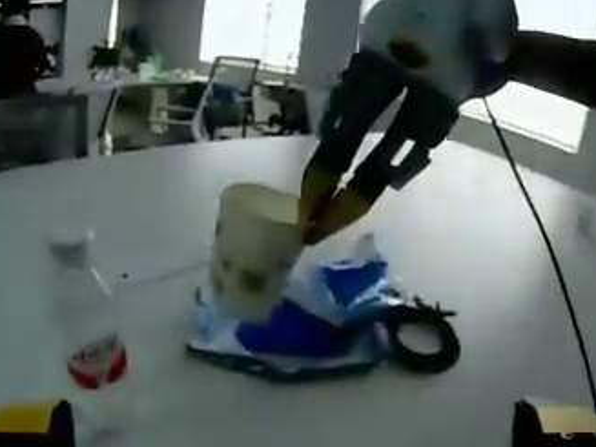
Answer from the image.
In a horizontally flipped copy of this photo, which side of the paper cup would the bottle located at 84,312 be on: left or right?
right
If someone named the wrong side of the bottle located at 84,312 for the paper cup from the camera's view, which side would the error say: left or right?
left
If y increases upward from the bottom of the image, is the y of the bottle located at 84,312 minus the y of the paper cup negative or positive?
negative
